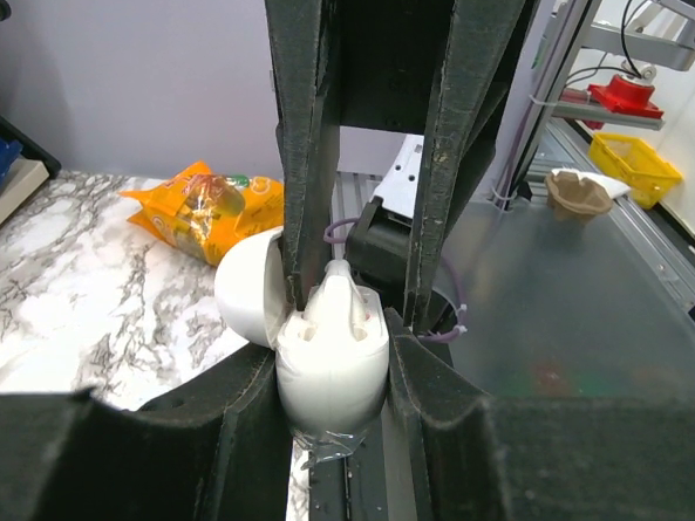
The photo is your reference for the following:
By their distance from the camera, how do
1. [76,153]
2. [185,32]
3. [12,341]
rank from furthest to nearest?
1. [76,153]
2. [185,32]
3. [12,341]

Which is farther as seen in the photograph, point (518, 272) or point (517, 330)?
point (518, 272)

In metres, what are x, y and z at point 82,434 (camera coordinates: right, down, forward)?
(-0.022, 0.015, 0.039)

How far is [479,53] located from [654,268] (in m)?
0.767

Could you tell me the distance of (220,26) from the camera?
60.0 centimetres

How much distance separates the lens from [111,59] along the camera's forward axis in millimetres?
618

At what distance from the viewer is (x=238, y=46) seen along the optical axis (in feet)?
2.027

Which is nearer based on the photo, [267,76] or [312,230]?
[312,230]

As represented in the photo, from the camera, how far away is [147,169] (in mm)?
729

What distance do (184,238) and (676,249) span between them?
78.0 centimetres

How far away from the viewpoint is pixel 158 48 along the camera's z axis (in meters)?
0.614

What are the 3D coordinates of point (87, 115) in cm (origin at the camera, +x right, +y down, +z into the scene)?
(-37.6, -21.0, 66.7)

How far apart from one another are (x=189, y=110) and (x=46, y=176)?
0.212 meters

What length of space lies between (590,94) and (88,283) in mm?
1340

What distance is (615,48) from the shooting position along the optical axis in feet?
2.166

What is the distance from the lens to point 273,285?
3.91 inches

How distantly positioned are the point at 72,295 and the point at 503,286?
1.738 ft

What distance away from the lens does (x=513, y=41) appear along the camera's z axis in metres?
0.127

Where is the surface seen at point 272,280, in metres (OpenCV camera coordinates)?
(-0.016, 0.004, 0.099)

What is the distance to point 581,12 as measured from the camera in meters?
0.588

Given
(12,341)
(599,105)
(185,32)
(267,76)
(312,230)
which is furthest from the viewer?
(599,105)

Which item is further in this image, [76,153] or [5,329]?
[76,153]

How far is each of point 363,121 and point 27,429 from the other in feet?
0.492
